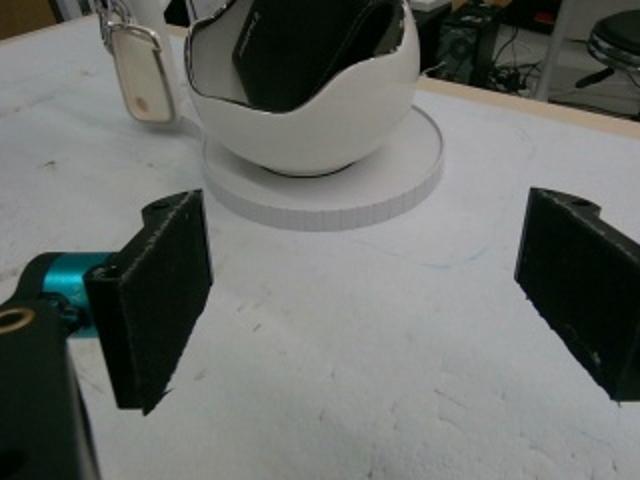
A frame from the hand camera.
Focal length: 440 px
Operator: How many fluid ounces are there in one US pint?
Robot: There are 16 US fluid ounces in one US pint.
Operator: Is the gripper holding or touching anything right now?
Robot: No, the gripper is open with nothing between its jaws.
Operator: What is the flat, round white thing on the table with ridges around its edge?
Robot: A round base or turntable
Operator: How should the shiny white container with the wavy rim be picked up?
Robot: Gently, keeping it upright
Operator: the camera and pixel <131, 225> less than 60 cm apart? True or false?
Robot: True.
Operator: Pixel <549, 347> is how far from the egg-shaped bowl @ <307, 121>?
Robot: Roughly 15.2 cm.
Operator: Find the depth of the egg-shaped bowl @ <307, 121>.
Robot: Roughly 21.2 cm.
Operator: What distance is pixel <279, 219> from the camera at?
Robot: Roughly 25.1 cm.
